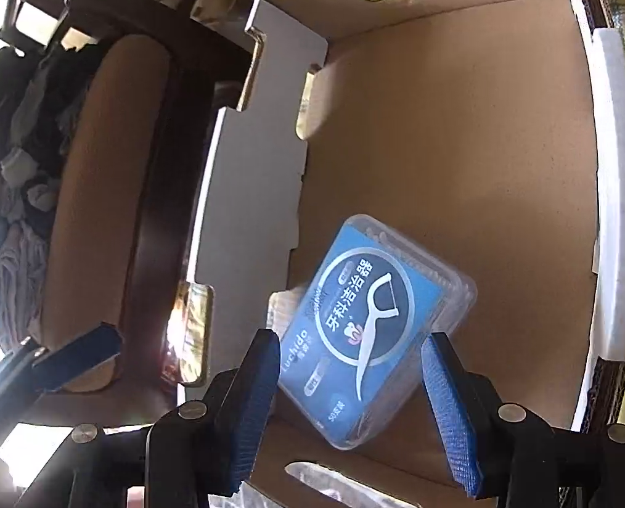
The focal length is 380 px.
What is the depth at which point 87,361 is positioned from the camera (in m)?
0.158

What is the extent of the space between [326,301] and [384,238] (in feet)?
0.119

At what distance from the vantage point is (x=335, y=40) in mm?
225

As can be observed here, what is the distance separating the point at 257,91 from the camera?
200mm

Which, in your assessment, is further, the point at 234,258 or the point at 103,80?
the point at 103,80

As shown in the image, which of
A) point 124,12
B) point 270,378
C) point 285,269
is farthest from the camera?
point 124,12

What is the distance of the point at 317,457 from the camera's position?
164mm

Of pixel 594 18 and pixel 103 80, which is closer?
pixel 594 18

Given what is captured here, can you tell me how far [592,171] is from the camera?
0.119 metres

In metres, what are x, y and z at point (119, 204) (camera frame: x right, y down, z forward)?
(-0.367, -0.089, 0.648)

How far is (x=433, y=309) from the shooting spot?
0.128 meters

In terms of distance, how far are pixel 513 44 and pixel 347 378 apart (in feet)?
0.572

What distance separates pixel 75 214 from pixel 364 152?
24.58 inches

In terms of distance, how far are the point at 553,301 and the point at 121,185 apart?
706 mm

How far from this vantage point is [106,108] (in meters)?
0.610

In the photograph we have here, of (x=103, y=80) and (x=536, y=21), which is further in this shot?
(x=103, y=80)

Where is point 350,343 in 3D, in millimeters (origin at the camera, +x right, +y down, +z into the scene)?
(15, 36, 148)

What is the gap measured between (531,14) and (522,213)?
10.7 cm

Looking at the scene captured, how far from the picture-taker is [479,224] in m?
0.152

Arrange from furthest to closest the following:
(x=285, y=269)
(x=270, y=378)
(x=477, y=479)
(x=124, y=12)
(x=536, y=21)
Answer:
(x=124, y=12)
(x=285, y=269)
(x=536, y=21)
(x=270, y=378)
(x=477, y=479)

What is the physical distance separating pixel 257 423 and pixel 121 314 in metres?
0.681

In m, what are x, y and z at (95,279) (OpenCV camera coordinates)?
(-0.411, 0.051, 0.631)

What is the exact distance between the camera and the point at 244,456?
7.9cm
